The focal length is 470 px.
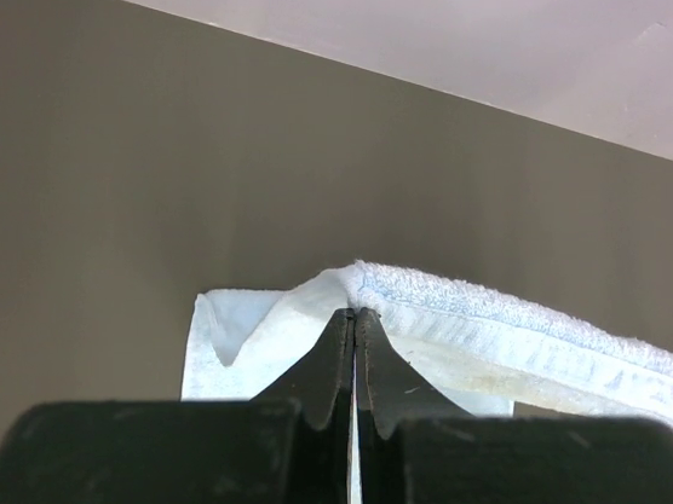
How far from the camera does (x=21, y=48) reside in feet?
1.210

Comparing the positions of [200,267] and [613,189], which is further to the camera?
[613,189]

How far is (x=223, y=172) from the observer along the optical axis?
41.2 centimetres

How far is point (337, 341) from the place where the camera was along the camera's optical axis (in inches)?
4.43

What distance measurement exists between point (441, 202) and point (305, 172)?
0.487 ft

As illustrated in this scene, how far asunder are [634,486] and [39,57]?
456 mm

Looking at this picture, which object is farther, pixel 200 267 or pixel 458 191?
pixel 458 191

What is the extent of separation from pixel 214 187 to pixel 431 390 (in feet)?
1.166

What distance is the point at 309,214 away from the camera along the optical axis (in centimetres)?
43.6

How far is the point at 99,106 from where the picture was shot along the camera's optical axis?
384 mm

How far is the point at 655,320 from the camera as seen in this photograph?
0.591 meters

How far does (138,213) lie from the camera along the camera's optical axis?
1.257 feet

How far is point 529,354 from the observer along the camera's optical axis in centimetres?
18.5

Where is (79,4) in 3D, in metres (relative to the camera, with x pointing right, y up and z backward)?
(-0.208, 0.201, -0.389)

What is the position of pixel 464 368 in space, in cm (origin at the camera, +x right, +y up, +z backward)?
(5.2, -4.7, -19.0)

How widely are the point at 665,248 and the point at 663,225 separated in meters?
0.032

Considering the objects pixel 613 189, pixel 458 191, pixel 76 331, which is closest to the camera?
pixel 76 331

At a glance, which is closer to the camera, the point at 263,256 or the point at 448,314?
the point at 448,314

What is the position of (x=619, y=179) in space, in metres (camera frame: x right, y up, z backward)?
(0.368, 0.095, -0.601)

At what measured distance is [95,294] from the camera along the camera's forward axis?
364mm

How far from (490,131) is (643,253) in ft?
0.901

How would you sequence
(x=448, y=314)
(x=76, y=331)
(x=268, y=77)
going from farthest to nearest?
(x=268, y=77)
(x=76, y=331)
(x=448, y=314)

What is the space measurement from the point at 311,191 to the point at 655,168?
503mm
